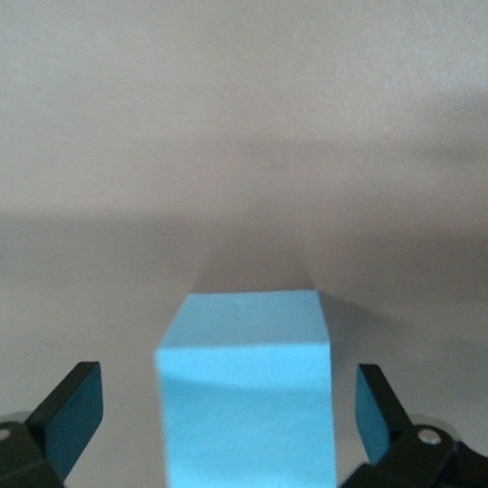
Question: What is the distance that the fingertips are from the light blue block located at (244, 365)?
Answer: That's about 2.3 centimeters.

